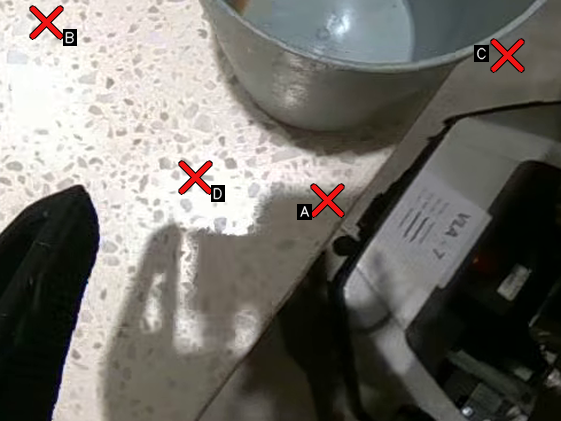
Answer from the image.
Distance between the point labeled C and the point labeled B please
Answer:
Around 98.3 centimeters
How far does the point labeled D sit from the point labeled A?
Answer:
Around 4.1 centimeters
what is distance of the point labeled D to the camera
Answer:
Around 23.1 centimeters
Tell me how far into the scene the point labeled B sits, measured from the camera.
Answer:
Around 23.4 centimeters
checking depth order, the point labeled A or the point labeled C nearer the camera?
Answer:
The point labeled A
